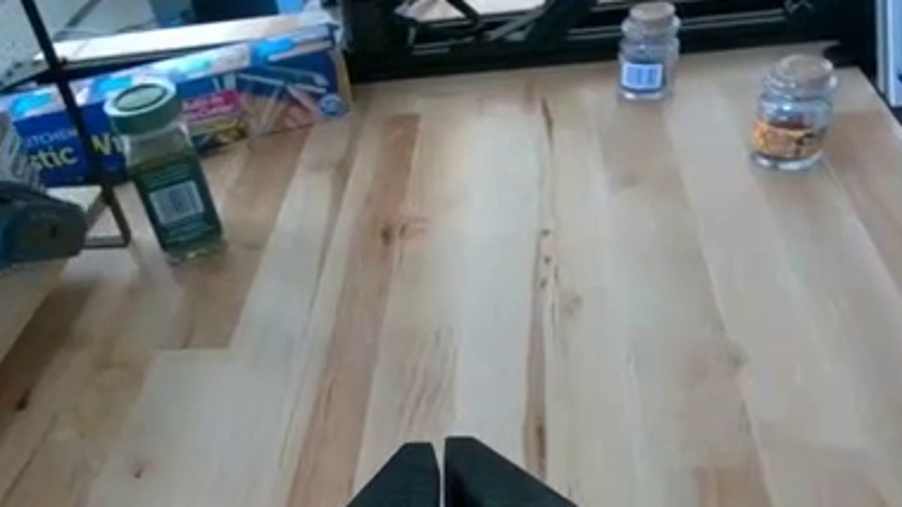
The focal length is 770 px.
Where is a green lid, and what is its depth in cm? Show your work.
Pixel: (146, 105)
Edges: (112, 120), (176, 95)
Span in the image = √((176 − 112)² + (120 − 95)²) = 69 px
Physical span ≈ 4.0 cm
Distance from the camera = focal length × physical span / span in the image = 770 × 4.0 / 69 = 44.6 cm
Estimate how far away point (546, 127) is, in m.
0.563
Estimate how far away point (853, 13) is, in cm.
56.7
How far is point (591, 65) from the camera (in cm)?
62.3
